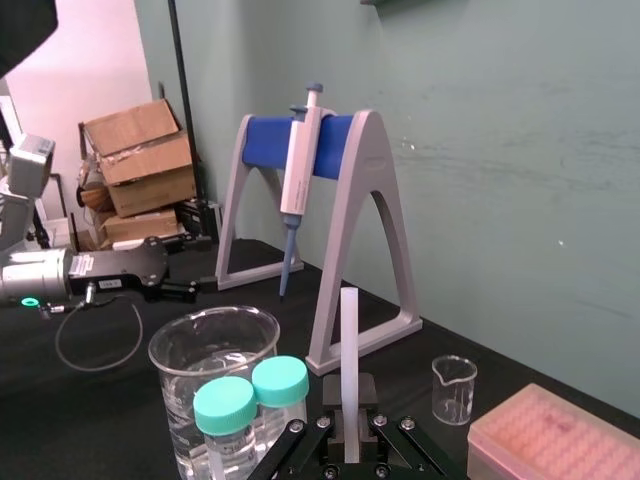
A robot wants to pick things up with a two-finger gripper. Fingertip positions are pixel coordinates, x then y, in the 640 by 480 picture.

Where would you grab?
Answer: [[418, 389], [486, 401]]

